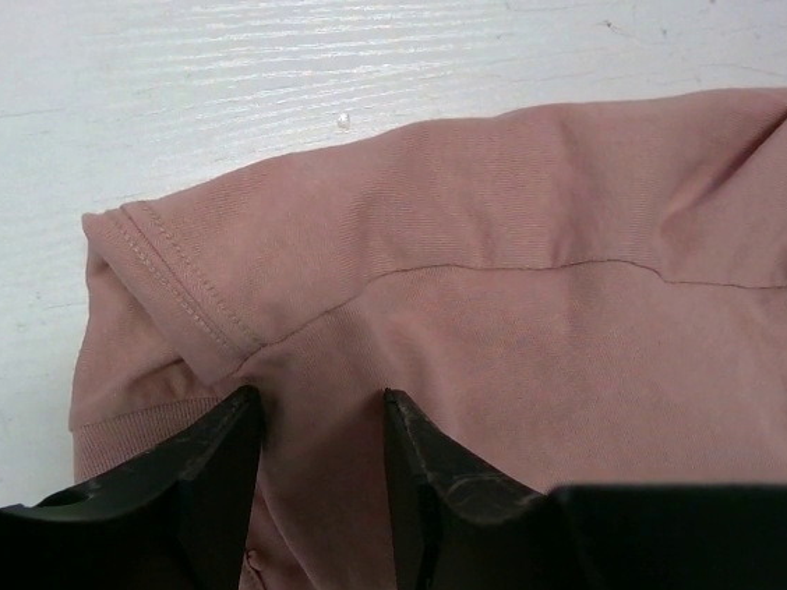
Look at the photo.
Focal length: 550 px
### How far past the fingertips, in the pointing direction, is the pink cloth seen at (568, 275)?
3.5 centimetres more.

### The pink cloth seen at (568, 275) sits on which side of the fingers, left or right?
Right, I think.

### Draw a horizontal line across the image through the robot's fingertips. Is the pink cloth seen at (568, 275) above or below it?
The pink cloth seen at (568, 275) appears above the robot's fingertips in the image.

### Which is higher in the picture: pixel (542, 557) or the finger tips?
In the picture, the finger tips appear higher than pixel (542, 557).

